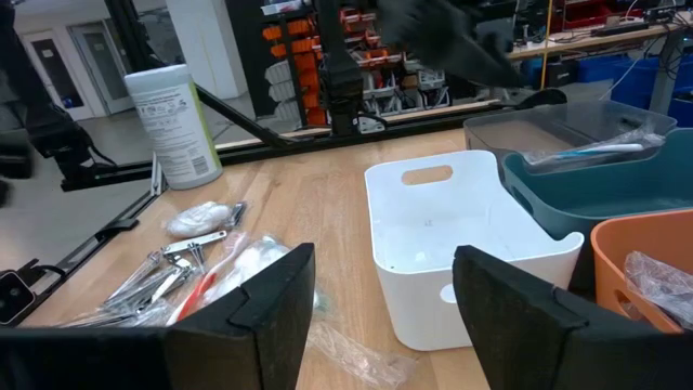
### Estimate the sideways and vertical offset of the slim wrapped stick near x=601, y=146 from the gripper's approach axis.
The sideways and vertical offset from the gripper's axis to the slim wrapped stick near x=601, y=146 is 26.6 cm right and 2.6 cm down.

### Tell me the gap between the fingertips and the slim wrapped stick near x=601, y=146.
The distance separating the slim wrapped stick near x=601, y=146 from the fingertips is 38.6 cm.

